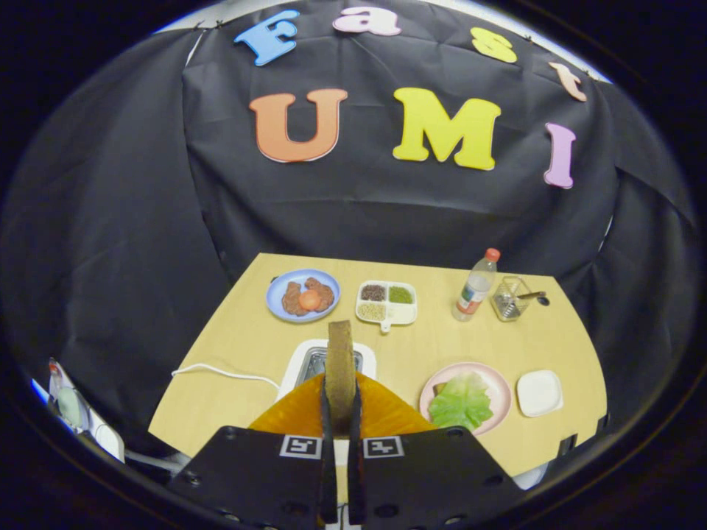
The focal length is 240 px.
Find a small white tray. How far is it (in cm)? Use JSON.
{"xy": [401, 313], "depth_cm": 58.7}
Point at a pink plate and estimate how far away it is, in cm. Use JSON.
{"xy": [499, 389], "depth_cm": 36.9}
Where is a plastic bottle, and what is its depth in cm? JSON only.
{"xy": [479, 282], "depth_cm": 49.5}
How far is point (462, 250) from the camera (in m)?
0.866
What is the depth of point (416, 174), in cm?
71.1
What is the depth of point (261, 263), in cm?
78.6
